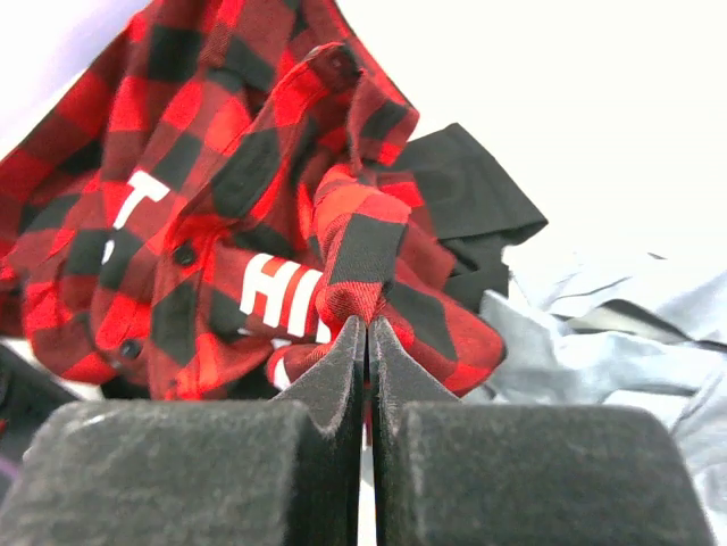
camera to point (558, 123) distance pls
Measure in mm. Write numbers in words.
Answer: four hundred sixty-three millimetres
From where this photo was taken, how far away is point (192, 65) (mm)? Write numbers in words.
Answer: three hundred eleven millimetres
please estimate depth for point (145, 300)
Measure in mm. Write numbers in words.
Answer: two hundred eighty-eight millimetres
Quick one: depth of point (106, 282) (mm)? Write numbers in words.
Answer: two hundred eighty-nine millimetres
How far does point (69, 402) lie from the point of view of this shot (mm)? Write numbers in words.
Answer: three hundred sixty-seven millimetres
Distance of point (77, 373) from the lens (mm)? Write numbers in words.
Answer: three hundred sixteen millimetres
